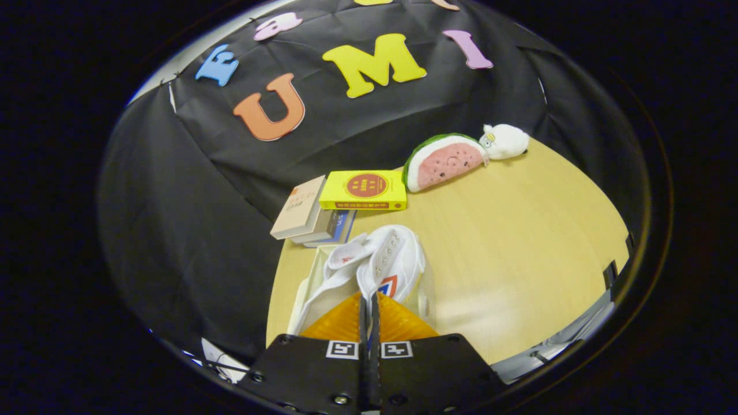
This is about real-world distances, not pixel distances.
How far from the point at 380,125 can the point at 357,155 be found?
0.191 m

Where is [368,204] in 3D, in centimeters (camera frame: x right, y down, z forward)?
(-1.9, -1.9, 55.5)

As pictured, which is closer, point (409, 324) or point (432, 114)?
point (409, 324)

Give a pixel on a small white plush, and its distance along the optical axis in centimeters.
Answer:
(506, 140), 47.4 centimeters

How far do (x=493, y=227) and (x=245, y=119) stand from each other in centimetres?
106.7

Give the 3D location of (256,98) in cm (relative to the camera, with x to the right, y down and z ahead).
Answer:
(-52.8, -57.5, 54.7)

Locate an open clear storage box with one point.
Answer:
(304,288)

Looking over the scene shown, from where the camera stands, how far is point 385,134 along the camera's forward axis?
2.449ft

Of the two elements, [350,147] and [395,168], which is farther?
[395,168]

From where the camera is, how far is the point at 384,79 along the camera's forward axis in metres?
0.574

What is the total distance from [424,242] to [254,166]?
86.2cm

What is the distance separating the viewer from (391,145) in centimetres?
78.5

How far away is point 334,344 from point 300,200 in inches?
23.83

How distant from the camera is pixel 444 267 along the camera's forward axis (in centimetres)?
37.8

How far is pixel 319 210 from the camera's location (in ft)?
1.834

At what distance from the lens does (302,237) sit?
547 millimetres

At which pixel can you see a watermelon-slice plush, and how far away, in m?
[444, 161], 0.516 m

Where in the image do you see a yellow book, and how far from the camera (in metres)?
[365, 189], 0.576 metres

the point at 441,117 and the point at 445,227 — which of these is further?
the point at 441,117

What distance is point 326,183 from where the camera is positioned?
1.992ft

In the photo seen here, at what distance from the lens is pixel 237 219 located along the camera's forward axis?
0.772m
